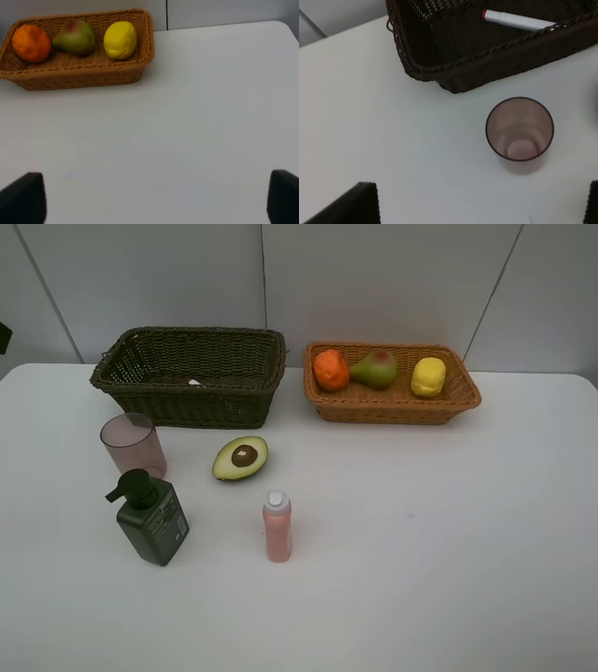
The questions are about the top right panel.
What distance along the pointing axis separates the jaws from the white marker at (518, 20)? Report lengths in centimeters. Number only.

38.9

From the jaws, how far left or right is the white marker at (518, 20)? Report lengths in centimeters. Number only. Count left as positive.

-6.1

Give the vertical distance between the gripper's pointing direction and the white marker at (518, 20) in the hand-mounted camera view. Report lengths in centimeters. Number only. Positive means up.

1.1

